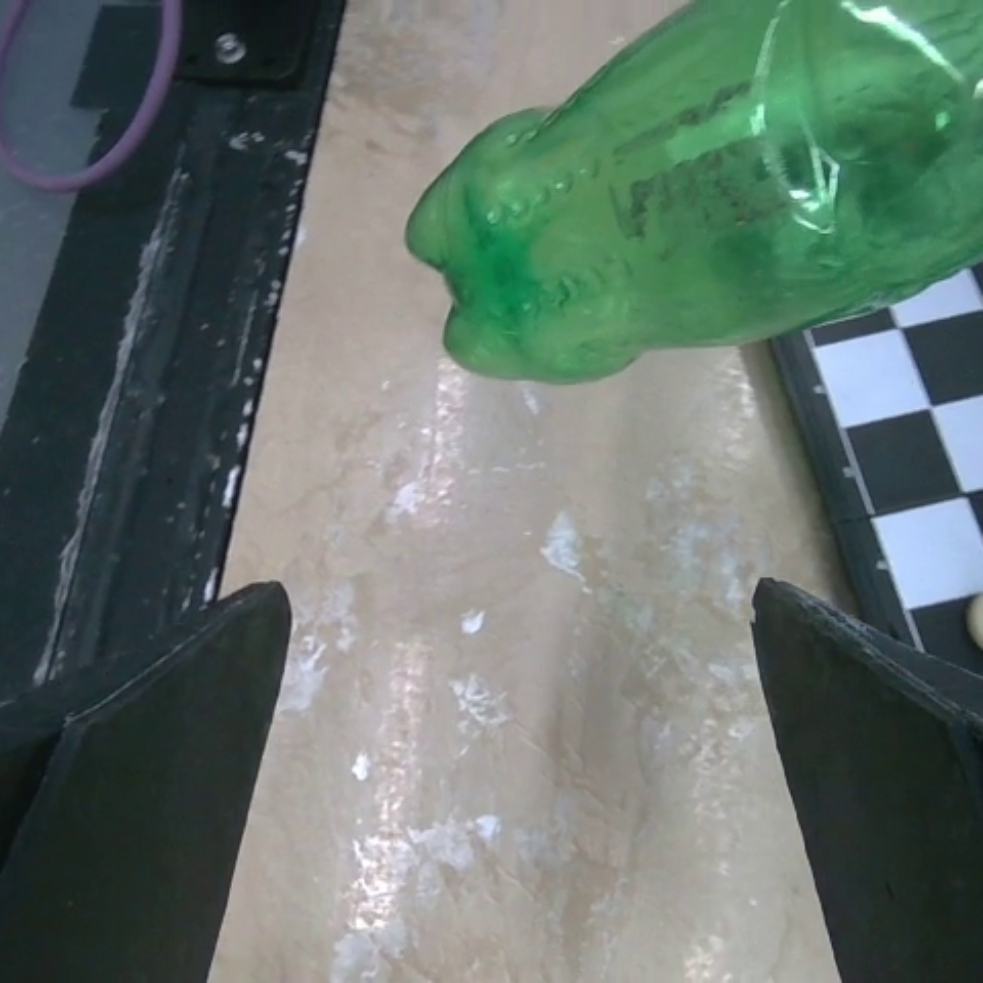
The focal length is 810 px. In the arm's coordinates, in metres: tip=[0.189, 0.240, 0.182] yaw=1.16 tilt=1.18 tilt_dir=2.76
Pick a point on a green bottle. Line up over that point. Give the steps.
Green bottle: pixel (777, 164)
Where the gripper would land: (556, 682)
Offset right in the picture ≈ 0.042 m
Offset up in the picture ≈ 0.056 m
Picture right, in the arm's axes = (cos(yaw), sin(yaw)) = (cos(1.16), sin(1.16)) = (0.399, 0.917)
Picture up, in the arm's axes = (-sin(yaw), cos(yaw)) = (-0.917, 0.399)
Move = offset right × picture right + offset up × picture up = 0.042 × (0.399, 0.917) + 0.056 × (-0.917, 0.399) = (-0.035, 0.061) m
Target = tip + move = (0.189, 0.240) + (-0.035, 0.061) = (0.154, 0.301) m
Distance to move = √((-0.035)² + 0.061²) = 0.070 m
Already lined up (within 0.02 m)? 0.070 ≥ 0.02, so no
